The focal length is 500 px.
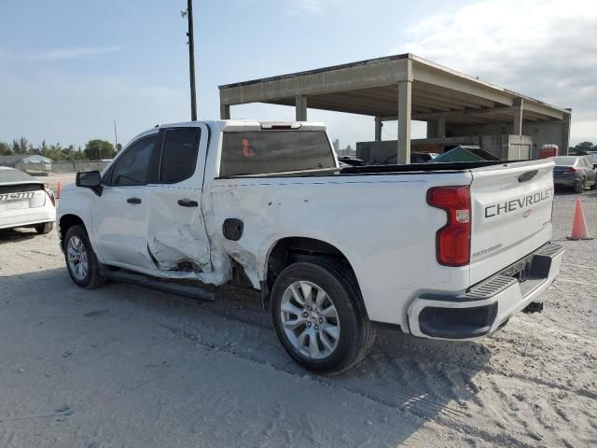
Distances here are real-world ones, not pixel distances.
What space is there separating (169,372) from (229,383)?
0.53m

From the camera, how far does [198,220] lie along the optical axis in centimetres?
462

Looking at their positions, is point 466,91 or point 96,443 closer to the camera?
point 96,443

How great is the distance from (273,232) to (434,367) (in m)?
1.62

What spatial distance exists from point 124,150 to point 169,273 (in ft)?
5.14

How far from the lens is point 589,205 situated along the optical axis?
1432 centimetres

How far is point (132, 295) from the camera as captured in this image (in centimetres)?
606

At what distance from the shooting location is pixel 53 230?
11234 mm

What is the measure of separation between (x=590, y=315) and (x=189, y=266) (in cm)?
396

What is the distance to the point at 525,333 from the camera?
4.39 metres

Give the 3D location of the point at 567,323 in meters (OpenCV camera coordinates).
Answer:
(2.50, 0.92, 4.62)

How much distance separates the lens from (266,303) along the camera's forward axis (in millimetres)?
4262

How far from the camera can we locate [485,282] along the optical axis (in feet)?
10.8

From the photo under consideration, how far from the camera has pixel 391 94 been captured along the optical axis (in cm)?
2538

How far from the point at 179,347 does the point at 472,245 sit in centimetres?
267

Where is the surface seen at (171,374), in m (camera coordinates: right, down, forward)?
(-0.99, 1.17, 3.85)

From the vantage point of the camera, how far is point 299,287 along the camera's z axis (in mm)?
3865

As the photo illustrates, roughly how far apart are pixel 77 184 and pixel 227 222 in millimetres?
2613

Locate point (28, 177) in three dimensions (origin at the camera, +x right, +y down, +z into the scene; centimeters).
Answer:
(-556, -95, 1024)

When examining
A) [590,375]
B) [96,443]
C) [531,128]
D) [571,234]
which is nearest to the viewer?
[96,443]

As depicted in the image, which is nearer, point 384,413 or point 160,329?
point 384,413

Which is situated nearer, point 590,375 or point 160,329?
point 590,375

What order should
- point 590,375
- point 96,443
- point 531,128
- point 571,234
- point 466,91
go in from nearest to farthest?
point 96,443, point 590,375, point 571,234, point 466,91, point 531,128
